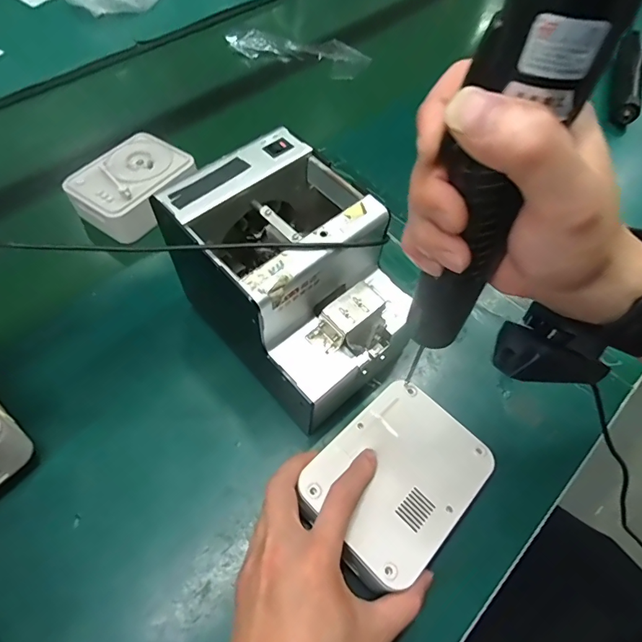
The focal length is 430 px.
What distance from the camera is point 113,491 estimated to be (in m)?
0.346

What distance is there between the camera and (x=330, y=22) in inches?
41.73

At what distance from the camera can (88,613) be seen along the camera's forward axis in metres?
0.306

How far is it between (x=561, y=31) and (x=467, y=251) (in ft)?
0.288

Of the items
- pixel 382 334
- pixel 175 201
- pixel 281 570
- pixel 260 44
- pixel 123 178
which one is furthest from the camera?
pixel 260 44

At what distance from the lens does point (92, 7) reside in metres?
0.746

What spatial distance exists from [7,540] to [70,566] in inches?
2.05

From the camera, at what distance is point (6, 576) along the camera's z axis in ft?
1.018

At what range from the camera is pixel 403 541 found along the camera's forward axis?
0.933 ft

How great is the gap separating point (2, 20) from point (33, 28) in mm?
74

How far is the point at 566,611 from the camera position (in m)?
0.408

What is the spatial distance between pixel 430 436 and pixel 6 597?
1.066ft

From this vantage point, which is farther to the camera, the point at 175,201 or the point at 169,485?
the point at 169,485

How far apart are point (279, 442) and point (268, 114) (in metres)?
0.662

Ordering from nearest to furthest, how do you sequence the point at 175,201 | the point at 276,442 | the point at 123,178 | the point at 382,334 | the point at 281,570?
the point at 281,570 → the point at 175,201 → the point at 382,334 → the point at 276,442 → the point at 123,178

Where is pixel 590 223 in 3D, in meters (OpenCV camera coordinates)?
(0.100, -0.036, 0.161)

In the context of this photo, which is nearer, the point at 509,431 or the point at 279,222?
the point at 279,222

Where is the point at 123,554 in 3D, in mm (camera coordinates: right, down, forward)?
(-149, 176, 325)

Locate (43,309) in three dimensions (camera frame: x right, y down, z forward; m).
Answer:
(-0.269, -0.011, 0.417)

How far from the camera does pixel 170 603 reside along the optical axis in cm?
31.3

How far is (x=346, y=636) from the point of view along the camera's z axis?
23.8cm

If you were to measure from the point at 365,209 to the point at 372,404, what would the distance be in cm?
15.3

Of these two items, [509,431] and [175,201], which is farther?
[509,431]
